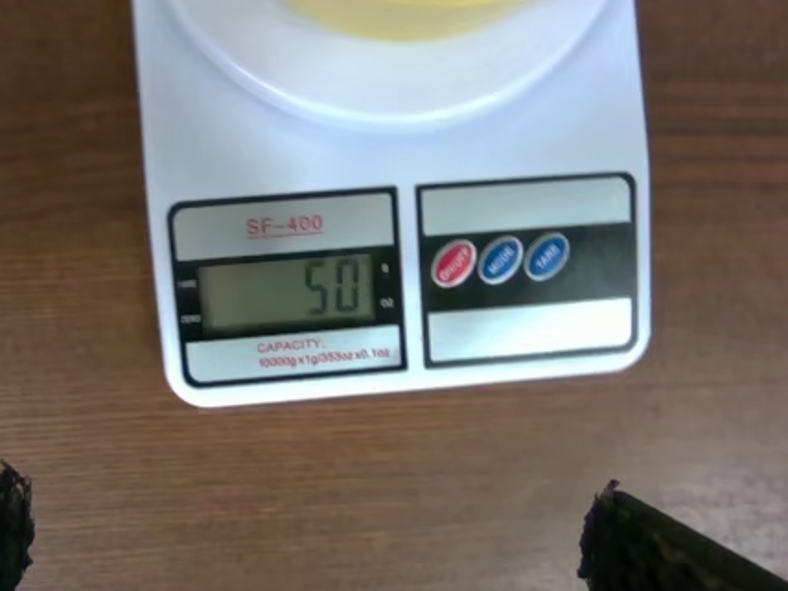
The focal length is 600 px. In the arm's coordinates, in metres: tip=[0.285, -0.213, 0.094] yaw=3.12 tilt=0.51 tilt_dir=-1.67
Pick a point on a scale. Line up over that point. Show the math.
Scale: pixel (153, 159)
Where the gripper would land: (300, 424)
Gap right in the picture ≈ -0.045 m
Gap up in the picture ≈ 0.080 m
Picture right, in the arm's axes = (cos(yaw), sin(yaw)) = (cos(3.12), sin(3.12)) = (-1.000, 0.022)
Picture up, in the arm's axes = (-sin(yaw), cos(yaw)) = (-0.022, -1.000)
Move = gap right × picture right + gap up × picture up = -0.045 × (-1.000, 0.022) + 0.080 × (-0.022, -1.000) = (0.043, -0.081) m
Goal = tip + move = (0.285, -0.213) + (0.043, -0.081) = (0.328, -0.294) m
Distance to move = √(0.043² + (-0.081)²) = 0.092 m
Already lined up (within 0.02 m)? 0.092 ≥ 0.02, so no
